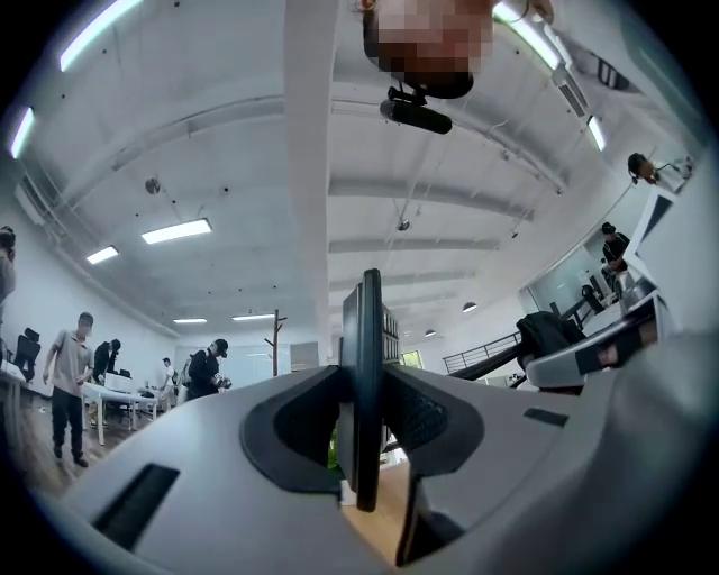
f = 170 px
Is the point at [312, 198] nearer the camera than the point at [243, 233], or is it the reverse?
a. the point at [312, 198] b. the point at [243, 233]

a. the point at [312, 198]

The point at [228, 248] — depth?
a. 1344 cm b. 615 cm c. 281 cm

c. 281 cm

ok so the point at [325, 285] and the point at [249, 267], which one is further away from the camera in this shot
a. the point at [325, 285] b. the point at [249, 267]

b. the point at [249, 267]

